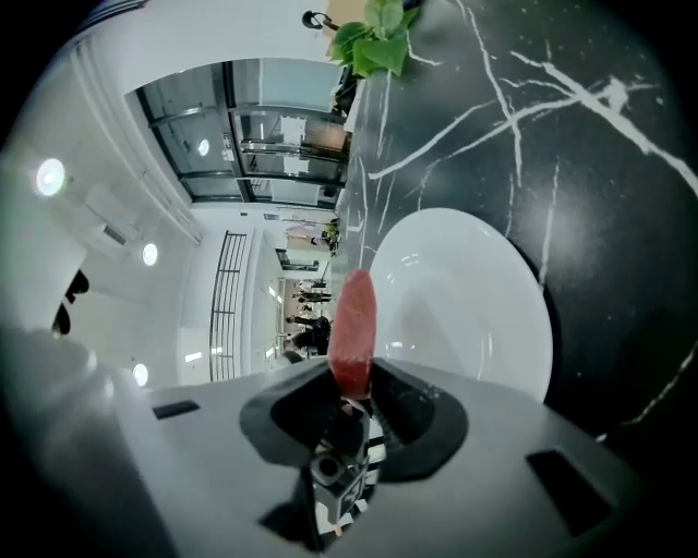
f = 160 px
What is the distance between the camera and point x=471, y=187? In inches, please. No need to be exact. 3 in or so.
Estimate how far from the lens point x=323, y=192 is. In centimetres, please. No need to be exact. Depth: 421 cm.
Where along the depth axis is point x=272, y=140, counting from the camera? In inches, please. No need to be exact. It's about 100 in away.
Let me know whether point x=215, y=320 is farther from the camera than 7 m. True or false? False.
